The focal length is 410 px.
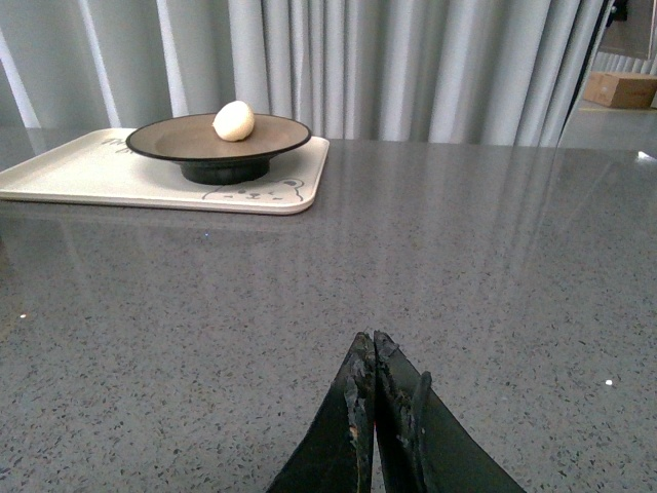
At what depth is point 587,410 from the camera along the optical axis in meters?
0.227

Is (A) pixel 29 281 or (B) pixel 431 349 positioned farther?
(A) pixel 29 281

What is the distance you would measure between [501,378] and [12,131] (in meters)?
0.848

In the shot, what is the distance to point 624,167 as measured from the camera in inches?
23.91

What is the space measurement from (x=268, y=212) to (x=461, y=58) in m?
0.424

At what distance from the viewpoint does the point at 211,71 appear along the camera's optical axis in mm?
682

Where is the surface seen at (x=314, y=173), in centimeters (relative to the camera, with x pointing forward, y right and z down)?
(54.4, -1.9, -10.4)

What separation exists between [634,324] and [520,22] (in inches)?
20.00

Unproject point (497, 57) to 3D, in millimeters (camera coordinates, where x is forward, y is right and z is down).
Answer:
(655, 272, -315)

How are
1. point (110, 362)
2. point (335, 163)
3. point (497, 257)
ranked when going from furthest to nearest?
point (335, 163), point (497, 257), point (110, 362)

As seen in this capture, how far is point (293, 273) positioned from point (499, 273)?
0.176 m

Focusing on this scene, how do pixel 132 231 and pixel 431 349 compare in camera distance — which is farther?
pixel 132 231

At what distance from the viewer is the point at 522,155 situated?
650 mm

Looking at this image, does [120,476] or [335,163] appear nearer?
[120,476]

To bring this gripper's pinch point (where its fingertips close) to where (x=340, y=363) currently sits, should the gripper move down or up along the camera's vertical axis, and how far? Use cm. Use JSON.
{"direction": "down", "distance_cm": 4.7}

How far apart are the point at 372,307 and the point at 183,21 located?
1.857ft

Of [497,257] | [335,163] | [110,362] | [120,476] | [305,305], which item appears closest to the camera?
[120,476]

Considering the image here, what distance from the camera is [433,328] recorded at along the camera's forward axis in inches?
11.24

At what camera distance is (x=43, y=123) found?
727 mm

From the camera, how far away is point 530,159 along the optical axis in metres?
0.635

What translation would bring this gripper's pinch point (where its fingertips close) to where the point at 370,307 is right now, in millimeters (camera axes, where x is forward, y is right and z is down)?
(203, 23, 19)

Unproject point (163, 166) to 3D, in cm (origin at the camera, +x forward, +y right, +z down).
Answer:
(55.3, -22.4, -11.5)

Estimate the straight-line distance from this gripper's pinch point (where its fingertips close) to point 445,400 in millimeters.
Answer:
157

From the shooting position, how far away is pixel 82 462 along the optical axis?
0.639ft

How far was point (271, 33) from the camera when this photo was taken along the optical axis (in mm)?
624

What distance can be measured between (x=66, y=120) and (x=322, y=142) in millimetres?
489

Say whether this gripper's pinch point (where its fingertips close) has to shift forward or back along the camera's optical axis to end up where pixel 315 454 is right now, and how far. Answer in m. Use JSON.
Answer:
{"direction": "back", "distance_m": 0.038}
